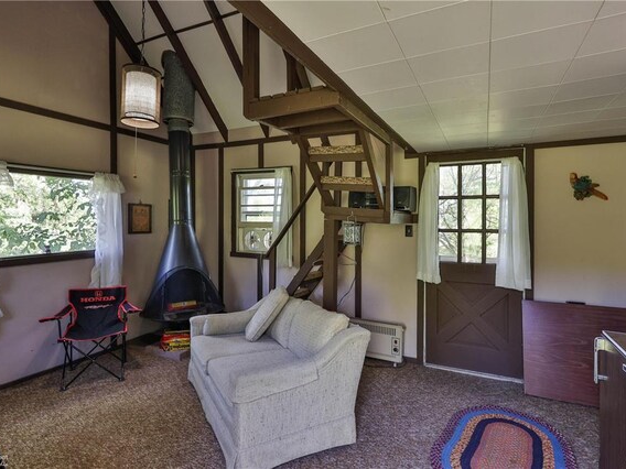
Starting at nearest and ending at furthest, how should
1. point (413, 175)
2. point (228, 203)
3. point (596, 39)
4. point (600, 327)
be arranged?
point (596, 39) < point (600, 327) < point (413, 175) < point (228, 203)

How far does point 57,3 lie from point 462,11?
4005 mm

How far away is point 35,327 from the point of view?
10.8 feet

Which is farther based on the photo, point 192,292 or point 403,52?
point 192,292

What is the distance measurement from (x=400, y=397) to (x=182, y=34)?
14.2ft

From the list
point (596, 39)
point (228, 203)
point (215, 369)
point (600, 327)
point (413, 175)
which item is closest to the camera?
point (596, 39)

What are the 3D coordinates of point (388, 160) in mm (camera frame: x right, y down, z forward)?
(646, -638, 2991)

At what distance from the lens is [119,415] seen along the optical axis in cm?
266

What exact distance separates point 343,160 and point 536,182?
75.7 inches

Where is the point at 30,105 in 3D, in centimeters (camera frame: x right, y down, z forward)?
(-264, -121, 321)

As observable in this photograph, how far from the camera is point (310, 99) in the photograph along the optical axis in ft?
6.74

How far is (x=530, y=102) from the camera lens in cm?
220

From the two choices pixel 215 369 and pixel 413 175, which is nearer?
pixel 215 369

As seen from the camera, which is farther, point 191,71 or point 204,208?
point 204,208

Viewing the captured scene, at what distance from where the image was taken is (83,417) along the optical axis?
2617 mm

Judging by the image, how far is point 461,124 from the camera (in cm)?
269

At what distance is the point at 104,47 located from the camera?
383 centimetres

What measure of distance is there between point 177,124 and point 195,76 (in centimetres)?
61

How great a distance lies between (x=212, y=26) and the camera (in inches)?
144

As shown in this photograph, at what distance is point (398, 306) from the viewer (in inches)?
150

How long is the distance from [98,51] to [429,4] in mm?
3924

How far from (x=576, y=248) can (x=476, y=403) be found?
5.53ft

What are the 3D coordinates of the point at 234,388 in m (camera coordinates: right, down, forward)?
(-0.44, 0.86, 1.95)
